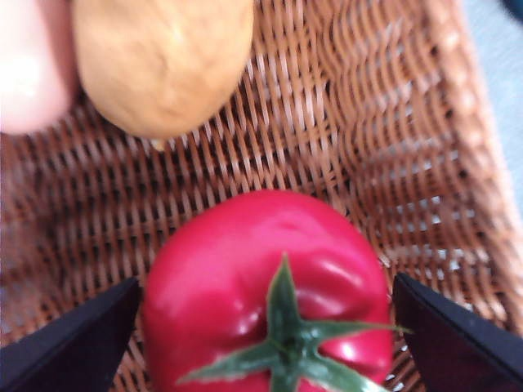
can u tell if the pale pink fruit @ (29, 66) is left or right of gripper
[1] right
[2] left
2
Is the pale pink fruit @ (29, 66) still farther away than 5 centimeters along the line the tool tip is pointing?
[1] Yes
[2] No
2
distance from camera to the tomato @ (262, 295)?
[1] 81.7 centimeters
[2] 19.3 centimeters
[3] 39.8 centimeters
[4] 9.4 centimeters
4
by how far is the pale pink fruit @ (29, 66) above or below the gripper axis in the wrist cam image
[1] 6.8 centimeters up
[2] 6.8 centimeters down
1
Relative to my fingertips, how far to the side is the tomato @ (262, 295), in cm?
0.2 centimeters to the left
